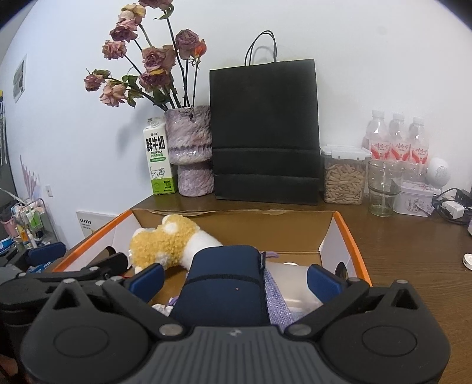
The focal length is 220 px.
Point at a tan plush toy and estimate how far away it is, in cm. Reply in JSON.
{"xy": [173, 244], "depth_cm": 26.5}
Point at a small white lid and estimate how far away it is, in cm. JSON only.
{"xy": [345, 152], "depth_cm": 41.7}
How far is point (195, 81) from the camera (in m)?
0.508
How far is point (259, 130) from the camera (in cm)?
46.7
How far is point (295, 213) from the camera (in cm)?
29.3
